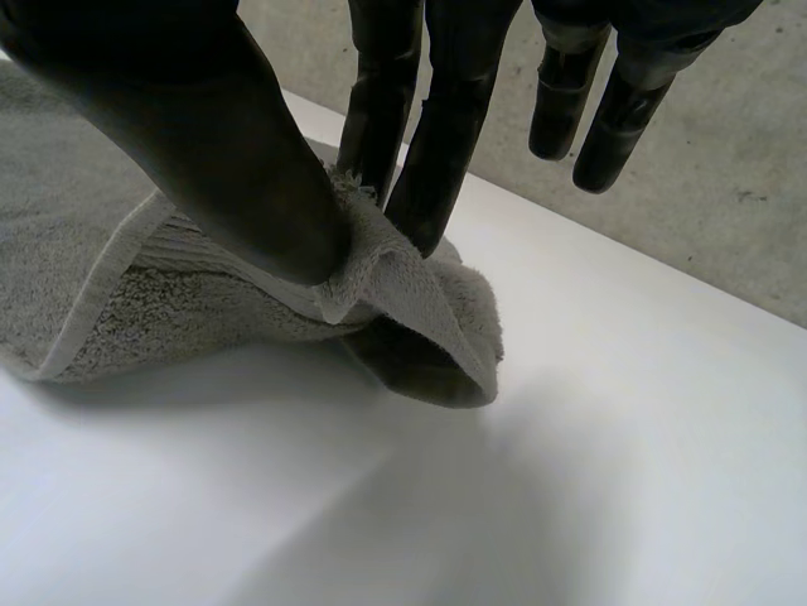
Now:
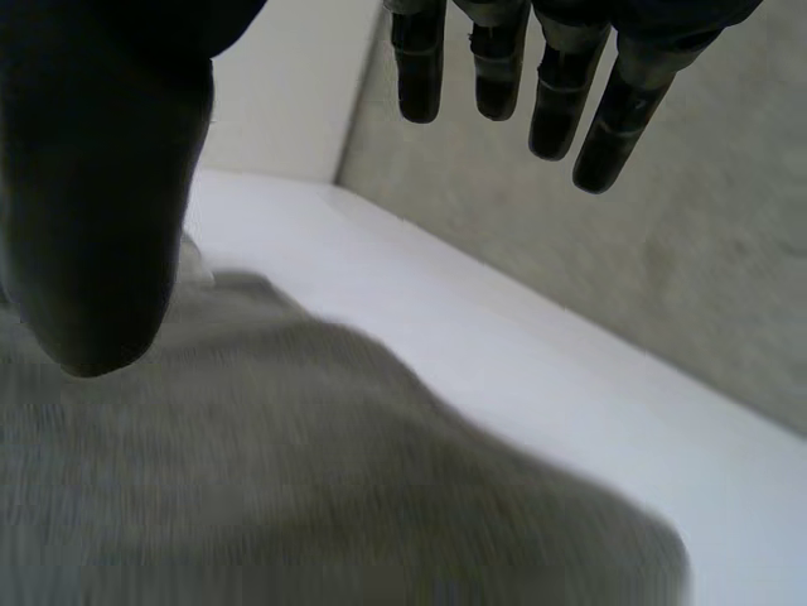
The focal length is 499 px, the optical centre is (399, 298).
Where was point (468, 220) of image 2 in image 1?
[330, 78]
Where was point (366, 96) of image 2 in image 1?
out of view
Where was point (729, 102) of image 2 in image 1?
out of view
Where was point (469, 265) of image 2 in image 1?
[330, 117]
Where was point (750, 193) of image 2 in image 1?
[529, 23]
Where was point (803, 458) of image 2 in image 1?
[563, 226]
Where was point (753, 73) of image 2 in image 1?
out of view
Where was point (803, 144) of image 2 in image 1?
out of view
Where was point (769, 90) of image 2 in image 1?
out of view
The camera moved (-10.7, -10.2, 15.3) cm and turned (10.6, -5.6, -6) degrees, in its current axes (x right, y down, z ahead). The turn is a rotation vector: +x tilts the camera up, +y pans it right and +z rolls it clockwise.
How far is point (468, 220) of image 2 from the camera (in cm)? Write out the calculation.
In image 1: (330, 78)
Lens distortion: small
With the camera's turn undone = (330, 78) rotated by (-10.6, 5.6, 6) degrees = (399, 179)
Disparity in x = 399 - 468 = -69 px
Pixels from centre = 399 - 399 = 0 px
Depth = (focal length × move right - pixels from centre × move ahead) / disparity = (499 × (-10.7) - 0 × 15.3) / (-69) = (-5339.3 - 0) / (-69) = -5339.3 / (-69) = 77.4 cm
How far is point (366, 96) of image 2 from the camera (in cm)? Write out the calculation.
In image 1: out of view, so can't triangulate
Estimated depth ≈ 90.2 cm
